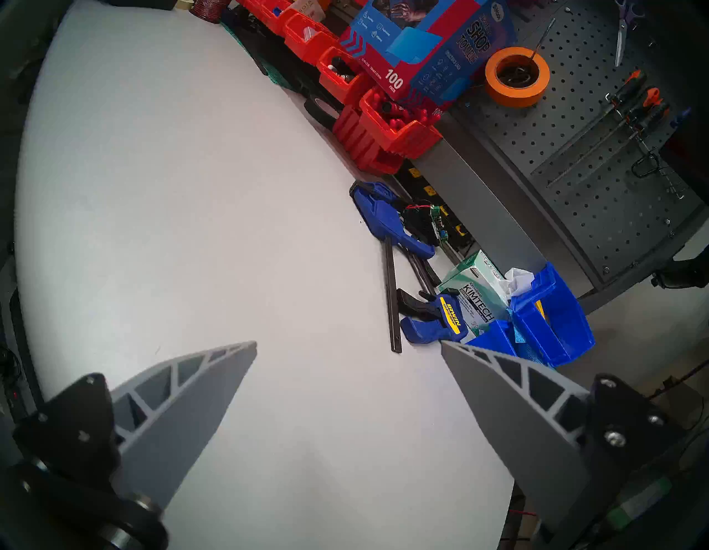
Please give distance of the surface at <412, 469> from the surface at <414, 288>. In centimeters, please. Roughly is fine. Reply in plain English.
24 centimeters
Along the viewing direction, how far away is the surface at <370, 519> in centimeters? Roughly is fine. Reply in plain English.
Maybe 17 centimeters.
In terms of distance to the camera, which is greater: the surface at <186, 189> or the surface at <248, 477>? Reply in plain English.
That's the surface at <186, 189>.
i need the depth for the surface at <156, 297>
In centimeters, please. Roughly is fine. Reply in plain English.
Roughly 17 centimeters.
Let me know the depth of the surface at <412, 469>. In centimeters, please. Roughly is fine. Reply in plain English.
21 centimeters, roughly.
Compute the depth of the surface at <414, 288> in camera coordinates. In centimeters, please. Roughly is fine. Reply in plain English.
That's 40 centimeters.
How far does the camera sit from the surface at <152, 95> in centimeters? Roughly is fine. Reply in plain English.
28 centimeters from the camera.
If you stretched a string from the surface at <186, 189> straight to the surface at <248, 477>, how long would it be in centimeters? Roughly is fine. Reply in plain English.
About 24 centimeters.
